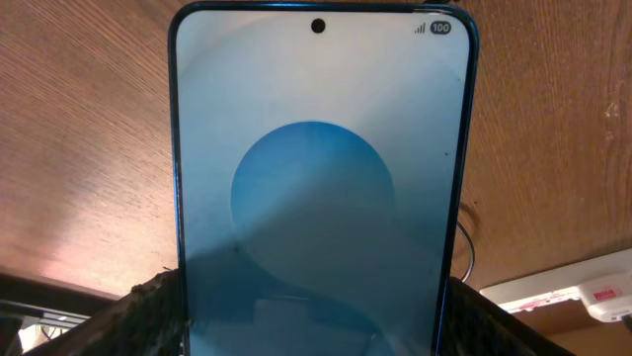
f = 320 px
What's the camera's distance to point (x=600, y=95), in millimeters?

189 mm.

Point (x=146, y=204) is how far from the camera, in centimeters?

23.4 cm.

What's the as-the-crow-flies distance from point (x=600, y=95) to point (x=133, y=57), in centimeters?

25.8 cm.

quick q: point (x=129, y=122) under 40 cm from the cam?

Yes.

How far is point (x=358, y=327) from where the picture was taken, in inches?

3.6 in.

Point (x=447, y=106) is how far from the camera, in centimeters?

7.3 cm.

